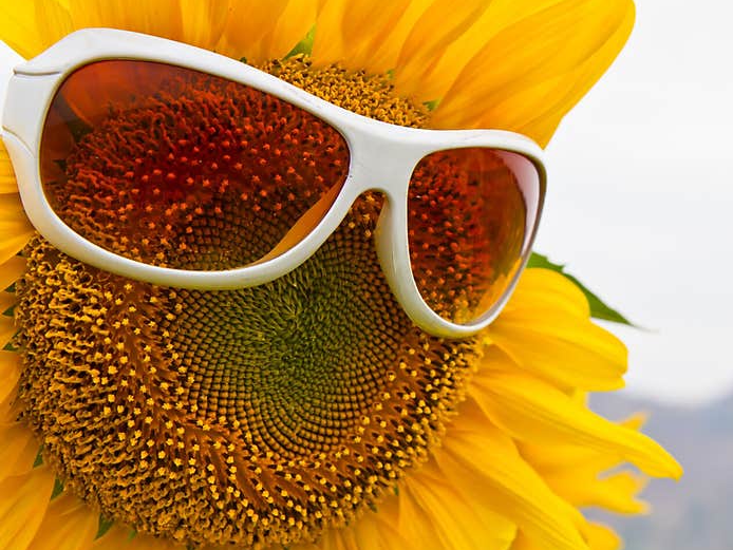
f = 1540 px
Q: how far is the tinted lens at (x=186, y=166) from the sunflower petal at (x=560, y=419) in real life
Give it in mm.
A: 103 mm
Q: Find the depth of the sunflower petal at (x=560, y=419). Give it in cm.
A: 35.2 cm
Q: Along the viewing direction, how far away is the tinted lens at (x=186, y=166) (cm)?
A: 31.3 cm
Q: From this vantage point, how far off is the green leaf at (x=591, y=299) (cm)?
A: 35.8 cm
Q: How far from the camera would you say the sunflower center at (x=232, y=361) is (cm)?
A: 33.0 cm
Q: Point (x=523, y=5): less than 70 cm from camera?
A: yes
